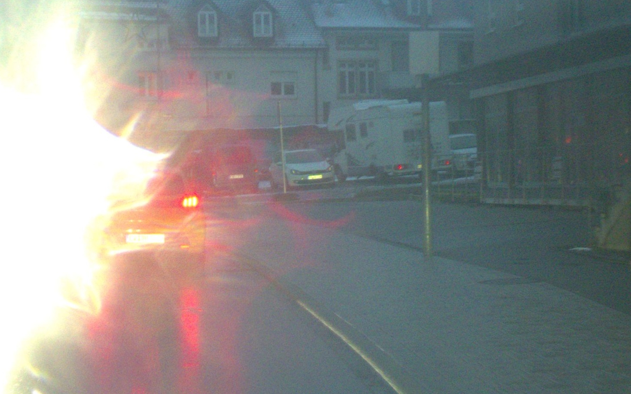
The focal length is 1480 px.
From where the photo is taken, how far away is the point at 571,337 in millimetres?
11872

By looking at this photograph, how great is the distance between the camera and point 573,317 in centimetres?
1318

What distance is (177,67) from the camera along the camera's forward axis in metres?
73.7

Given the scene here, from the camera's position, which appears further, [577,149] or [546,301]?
[577,149]

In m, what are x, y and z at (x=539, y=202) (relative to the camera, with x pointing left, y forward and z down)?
(-4.87, 32.29, 0.12)

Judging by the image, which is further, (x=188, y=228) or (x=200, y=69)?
(x=200, y=69)

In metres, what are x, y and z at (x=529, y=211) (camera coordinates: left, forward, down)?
(-4.64, 32.25, 0.31)

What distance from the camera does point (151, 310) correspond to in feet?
62.9

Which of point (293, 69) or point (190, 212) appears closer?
point (190, 212)

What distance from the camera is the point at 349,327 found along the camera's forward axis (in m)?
13.2

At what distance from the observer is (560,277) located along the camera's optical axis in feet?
57.3

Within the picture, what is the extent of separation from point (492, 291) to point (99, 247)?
589cm

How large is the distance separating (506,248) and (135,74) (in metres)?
52.6

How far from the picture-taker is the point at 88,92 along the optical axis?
72.5 metres

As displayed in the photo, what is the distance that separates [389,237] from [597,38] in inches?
383

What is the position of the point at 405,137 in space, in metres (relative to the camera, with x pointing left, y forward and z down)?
(-3.11, 51.39, -2.05)

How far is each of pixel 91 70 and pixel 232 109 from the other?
7330 mm

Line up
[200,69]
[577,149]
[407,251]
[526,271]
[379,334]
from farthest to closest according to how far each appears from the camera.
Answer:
[200,69]
[577,149]
[407,251]
[526,271]
[379,334]

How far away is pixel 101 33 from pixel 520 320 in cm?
6109

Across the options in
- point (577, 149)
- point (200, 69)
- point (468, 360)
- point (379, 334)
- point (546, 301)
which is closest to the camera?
point (468, 360)

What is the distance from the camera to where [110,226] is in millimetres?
19198

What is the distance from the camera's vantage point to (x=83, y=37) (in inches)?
2859

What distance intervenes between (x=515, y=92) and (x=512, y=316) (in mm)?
25527
